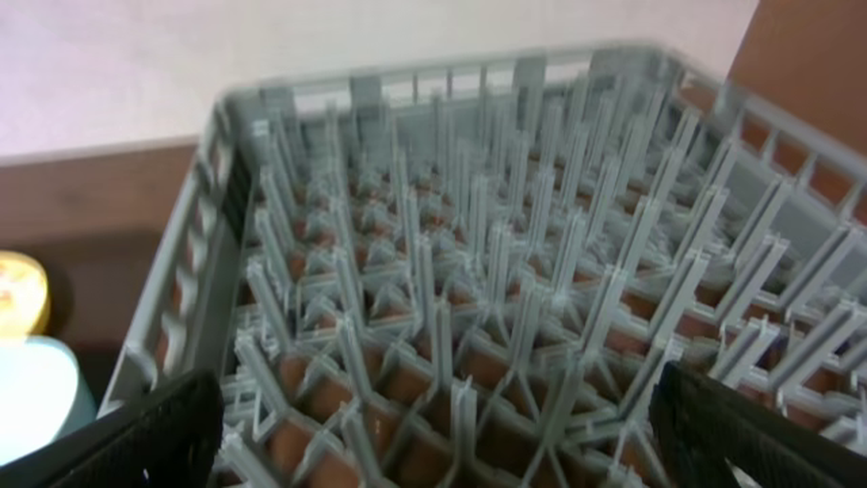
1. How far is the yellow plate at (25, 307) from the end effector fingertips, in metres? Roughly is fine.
0.42 metres
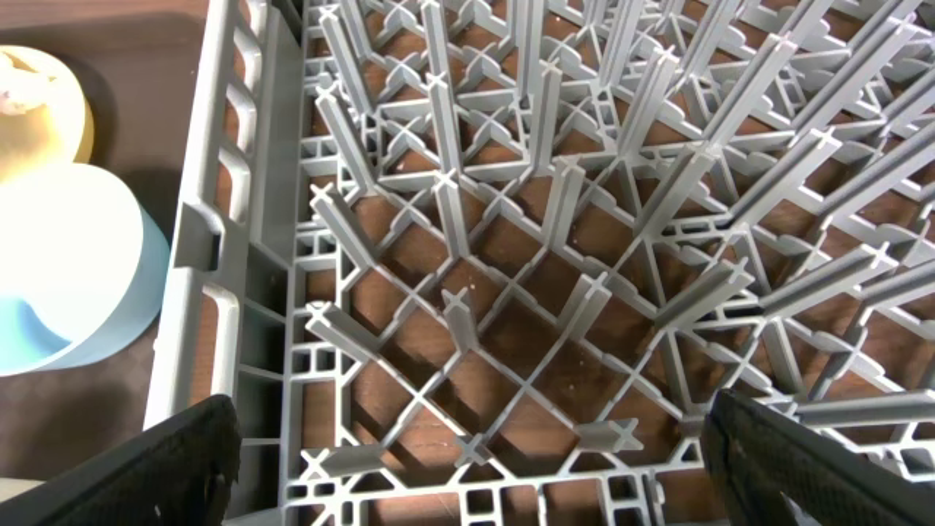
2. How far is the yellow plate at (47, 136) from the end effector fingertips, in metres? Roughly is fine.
0.39 metres
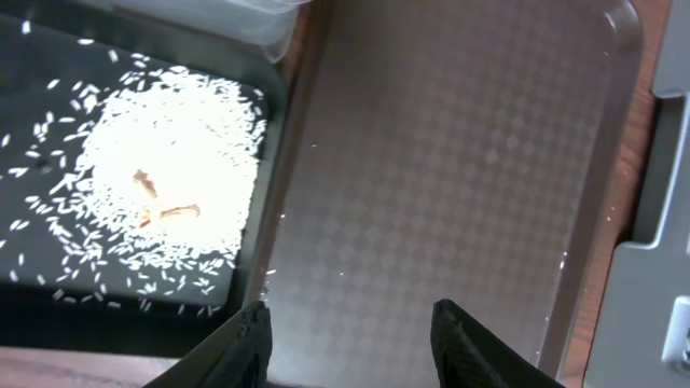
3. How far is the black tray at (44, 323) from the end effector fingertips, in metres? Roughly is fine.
0.21 metres
